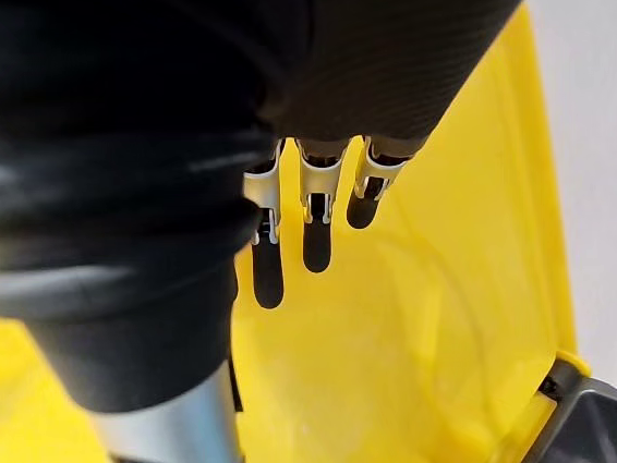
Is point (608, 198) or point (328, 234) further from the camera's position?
point (608, 198)

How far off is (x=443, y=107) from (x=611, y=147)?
0.487m

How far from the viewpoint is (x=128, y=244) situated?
0.046 m

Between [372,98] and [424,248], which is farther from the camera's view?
[424,248]

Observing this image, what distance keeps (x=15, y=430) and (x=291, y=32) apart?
0.184 metres

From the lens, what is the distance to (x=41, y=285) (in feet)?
0.145

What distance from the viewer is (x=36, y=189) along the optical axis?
1.57 inches

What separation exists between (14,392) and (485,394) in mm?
344

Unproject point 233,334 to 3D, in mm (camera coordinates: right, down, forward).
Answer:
(-40, 56, 172)

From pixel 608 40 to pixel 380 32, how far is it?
0.520 metres

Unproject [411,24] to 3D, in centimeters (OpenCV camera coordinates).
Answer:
(1.6, -3.1, 5.2)

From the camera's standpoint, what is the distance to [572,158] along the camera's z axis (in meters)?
0.361

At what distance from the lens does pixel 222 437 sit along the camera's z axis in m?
0.065

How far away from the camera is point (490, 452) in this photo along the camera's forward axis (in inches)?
11.85

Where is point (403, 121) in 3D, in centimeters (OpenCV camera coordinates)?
(2.2, -2.5, 7.9)

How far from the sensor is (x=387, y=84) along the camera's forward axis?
0.066 m

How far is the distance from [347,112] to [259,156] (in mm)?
25

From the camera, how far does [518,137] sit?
29.8cm

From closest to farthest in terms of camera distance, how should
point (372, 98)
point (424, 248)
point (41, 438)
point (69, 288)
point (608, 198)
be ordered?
1. point (69, 288)
2. point (372, 98)
3. point (41, 438)
4. point (424, 248)
5. point (608, 198)

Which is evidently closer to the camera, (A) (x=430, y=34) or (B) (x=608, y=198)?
(A) (x=430, y=34)

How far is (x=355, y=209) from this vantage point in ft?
0.494

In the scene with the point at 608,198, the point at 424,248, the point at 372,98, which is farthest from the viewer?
the point at 608,198

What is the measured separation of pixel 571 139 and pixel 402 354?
0.985ft
